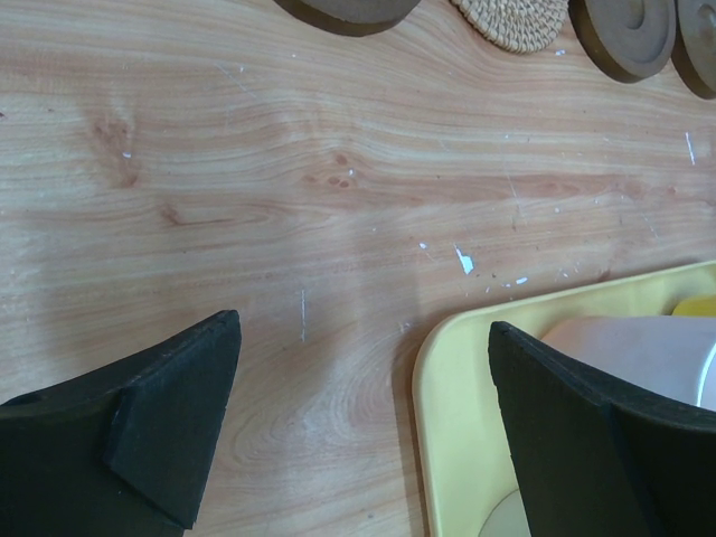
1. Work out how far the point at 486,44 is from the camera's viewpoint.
247 millimeters
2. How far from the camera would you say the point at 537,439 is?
106 millimeters
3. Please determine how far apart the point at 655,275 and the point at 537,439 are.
250 millimeters
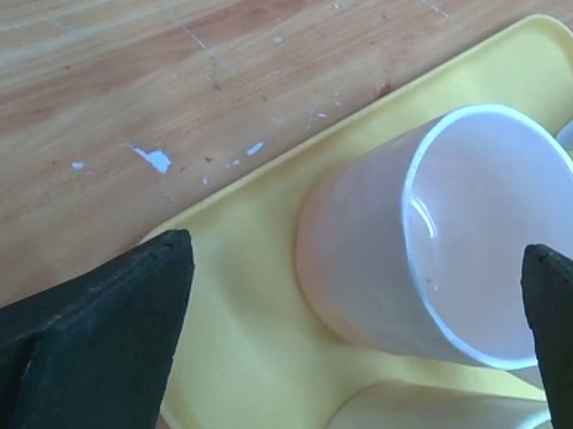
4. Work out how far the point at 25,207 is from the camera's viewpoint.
212 millimeters
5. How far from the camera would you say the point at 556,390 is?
118 millimeters
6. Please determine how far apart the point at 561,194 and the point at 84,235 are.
177 millimeters
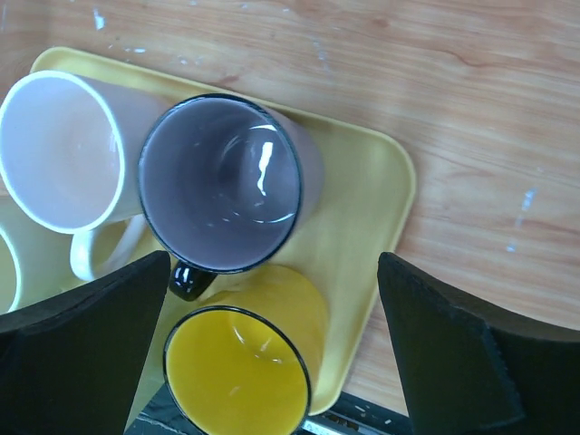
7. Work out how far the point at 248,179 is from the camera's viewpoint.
250 millimeters
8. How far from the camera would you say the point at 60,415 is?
79 millimeters
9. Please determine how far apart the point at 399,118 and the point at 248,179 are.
109 millimeters
